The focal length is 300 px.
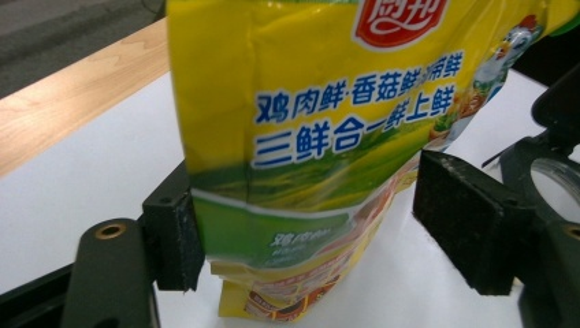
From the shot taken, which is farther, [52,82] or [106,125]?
[52,82]

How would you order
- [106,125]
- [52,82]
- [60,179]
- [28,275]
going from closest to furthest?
[28,275]
[60,179]
[106,125]
[52,82]

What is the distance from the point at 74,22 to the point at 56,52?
0.207 metres

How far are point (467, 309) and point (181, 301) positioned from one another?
20.3 centimetres

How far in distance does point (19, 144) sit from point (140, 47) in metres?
0.150

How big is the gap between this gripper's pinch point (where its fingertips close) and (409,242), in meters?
0.166

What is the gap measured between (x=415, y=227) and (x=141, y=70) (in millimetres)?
298

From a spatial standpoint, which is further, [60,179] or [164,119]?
[164,119]

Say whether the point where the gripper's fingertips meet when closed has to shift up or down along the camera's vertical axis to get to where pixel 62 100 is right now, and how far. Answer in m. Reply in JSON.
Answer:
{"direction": "up", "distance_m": 0.057}

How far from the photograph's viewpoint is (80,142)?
0.216 m

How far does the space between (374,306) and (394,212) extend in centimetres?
8.1

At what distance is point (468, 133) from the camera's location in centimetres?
33.9

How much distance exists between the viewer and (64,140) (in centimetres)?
21.5

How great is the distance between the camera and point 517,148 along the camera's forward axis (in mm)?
210

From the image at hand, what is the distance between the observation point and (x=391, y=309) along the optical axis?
20.5 centimetres

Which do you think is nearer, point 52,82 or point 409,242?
point 409,242

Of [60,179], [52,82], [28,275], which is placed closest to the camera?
[28,275]

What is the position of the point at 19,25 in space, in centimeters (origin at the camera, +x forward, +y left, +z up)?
(121.6, 111.1, 57.2)

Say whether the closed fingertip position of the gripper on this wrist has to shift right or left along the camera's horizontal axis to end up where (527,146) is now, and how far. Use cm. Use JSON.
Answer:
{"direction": "right", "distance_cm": 16.1}

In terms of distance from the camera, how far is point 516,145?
0.212 metres

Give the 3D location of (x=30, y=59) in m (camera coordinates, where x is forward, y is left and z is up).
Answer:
(1.135, 0.998, 0.404)

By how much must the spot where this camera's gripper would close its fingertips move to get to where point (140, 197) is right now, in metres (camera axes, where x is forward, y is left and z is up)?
(0.093, 0.113, -0.021)

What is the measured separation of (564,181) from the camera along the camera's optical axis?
21.5cm

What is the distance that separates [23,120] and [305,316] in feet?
0.867

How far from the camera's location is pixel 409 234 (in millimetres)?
243

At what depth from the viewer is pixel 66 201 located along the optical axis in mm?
191

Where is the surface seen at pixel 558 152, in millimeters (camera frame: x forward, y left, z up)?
(217, -198, 9)
